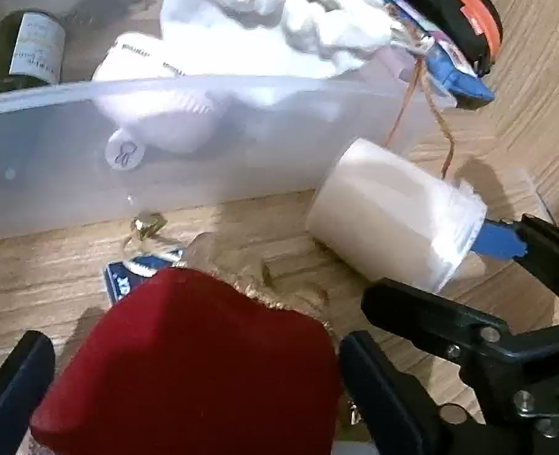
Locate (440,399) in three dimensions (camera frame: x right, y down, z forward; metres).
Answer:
(0.085, 0.083, 0.166)

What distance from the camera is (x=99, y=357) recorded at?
0.282ft

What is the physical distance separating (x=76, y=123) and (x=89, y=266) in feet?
0.212

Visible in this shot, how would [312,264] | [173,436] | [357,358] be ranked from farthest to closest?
1. [312,264]
2. [357,358]
3. [173,436]

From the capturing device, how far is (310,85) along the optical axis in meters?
0.136

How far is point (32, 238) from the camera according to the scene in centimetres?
13.5

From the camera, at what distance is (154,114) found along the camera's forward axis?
0.373 ft

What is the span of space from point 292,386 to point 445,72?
33.0 cm

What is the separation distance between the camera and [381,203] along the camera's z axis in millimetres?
152

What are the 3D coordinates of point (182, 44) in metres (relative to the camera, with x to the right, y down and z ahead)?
(-0.037, -0.076, 0.141)

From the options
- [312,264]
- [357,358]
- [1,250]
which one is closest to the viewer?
[357,358]

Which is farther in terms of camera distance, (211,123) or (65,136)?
(211,123)

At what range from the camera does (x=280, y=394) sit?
0.311 feet

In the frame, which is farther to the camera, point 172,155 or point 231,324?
point 172,155

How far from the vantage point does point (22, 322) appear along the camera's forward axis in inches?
4.52

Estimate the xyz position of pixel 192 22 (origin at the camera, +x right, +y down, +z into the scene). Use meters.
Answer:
(-0.033, -0.086, 0.140)

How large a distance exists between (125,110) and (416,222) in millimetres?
114

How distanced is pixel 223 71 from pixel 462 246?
0.116m

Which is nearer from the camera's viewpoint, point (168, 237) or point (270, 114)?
point (270, 114)

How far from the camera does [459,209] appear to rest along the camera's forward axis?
144 mm

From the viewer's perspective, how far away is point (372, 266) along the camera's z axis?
161 millimetres

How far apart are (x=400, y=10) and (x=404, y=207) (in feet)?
1.022

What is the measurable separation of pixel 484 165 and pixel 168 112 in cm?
32.8
